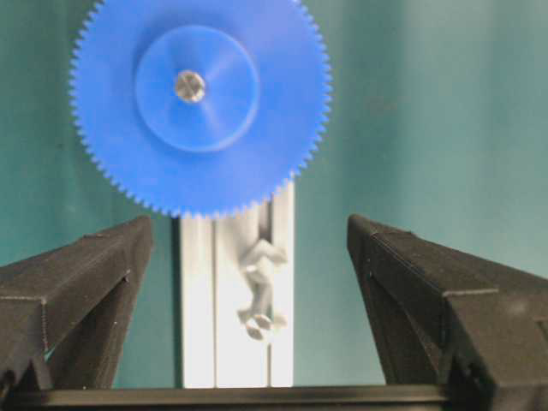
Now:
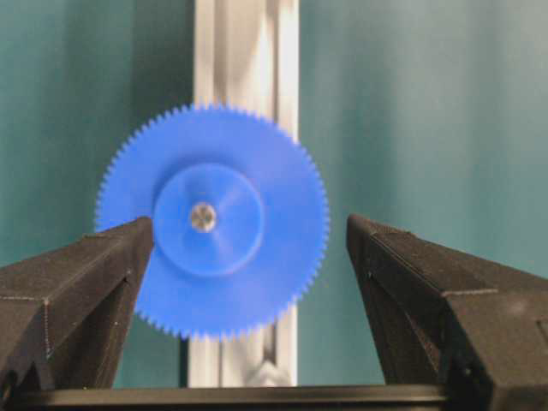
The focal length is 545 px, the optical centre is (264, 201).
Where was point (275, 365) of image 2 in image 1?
[271, 242]
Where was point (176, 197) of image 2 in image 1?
[160, 63]
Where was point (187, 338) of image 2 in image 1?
[177, 216]
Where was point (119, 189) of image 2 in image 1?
[95, 54]
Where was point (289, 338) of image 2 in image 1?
[285, 217]
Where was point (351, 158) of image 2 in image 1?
[358, 20]
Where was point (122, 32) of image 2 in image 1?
out of view
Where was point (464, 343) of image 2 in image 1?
on the gripper
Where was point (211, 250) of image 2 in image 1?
[200, 124]
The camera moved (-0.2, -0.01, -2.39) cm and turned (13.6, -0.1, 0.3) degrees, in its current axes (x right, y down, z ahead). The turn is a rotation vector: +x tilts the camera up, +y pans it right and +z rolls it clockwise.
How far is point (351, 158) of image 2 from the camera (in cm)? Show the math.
Same point in image 1: (358, 20)
Lens distortion: small
Without the rotation = (358, 20) rotated by (-13.6, 0.1, -0.3) degrees = (354, 155)
Disparity in x = 354 − 351 = 3 px, too small to triangulate
Estimated depth ≈ 34.0 cm
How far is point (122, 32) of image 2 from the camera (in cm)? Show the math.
Same point in image 1: out of view, so can't triangulate
Estimated depth ≈ 35.3 cm
